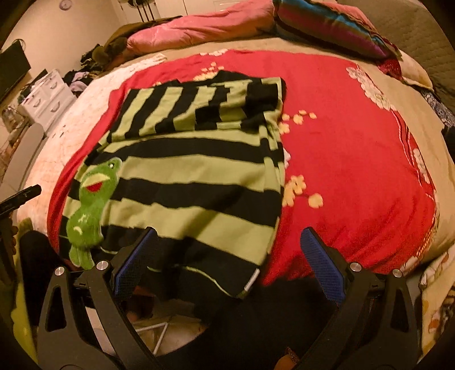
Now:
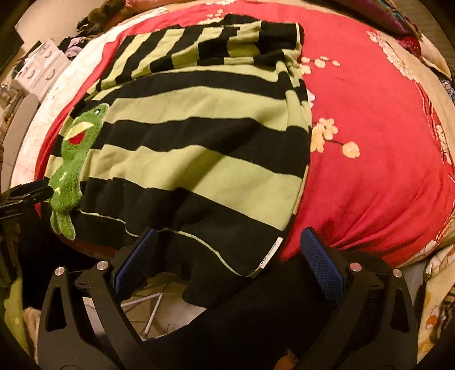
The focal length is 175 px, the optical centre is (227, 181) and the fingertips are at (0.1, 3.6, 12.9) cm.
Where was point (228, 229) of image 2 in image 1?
[222, 264]
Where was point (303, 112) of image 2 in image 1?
[277, 175]
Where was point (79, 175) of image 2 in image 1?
[100, 220]
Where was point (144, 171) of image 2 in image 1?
[159, 224]
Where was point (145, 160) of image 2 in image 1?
[158, 215]
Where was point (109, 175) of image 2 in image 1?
[129, 224]
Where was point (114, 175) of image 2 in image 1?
[134, 224]
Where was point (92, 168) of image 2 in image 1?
[112, 216]
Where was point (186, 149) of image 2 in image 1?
[190, 209]
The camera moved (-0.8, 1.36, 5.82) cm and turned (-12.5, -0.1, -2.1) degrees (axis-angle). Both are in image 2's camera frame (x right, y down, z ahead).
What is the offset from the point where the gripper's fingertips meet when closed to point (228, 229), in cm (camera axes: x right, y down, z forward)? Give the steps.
Match in image 1: (222, 264)
Lens distortion: small
Without the rotation = (222, 264) rotated by (12.5, 0.1, 2.1) degrees = (221, 221)
Parallax in y = 221 − 229 = -8 px, too small to triangulate
Depth by eye ≈ 13.3 cm
Right of the camera = (x − centre x) × depth / focal length = (228 − 227) × 13.3 / 175 = 0.1 cm
Down from the camera = (y − centre y) × depth / focal length = (229 − 181) × 13.3 / 175 = 3.6 cm
From the fingertips = (right, down, depth) − fingertips = (0.1, 3.6, 13.3) − (0.1, 3.6, 12.9) = (0.0, 0.0, 0.4) cm
Between the fingers? yes
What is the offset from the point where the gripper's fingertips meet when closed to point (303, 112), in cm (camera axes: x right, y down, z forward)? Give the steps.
Match in image 1: (277, 175)
Lens distortion: too large to triangulate
Depth by eye ≈ 14.1 cm
Right of the camera ≈ 7.0 cm
Down from the camera ≈ -6.3 cm
From the fingertips = (right, down, depth) − fingertips = (7.0, -6.3, 14.1) − (0.1, 3.6, 12.9) = (6.9, -9.9, 1.2) cm
Between the fingers? no
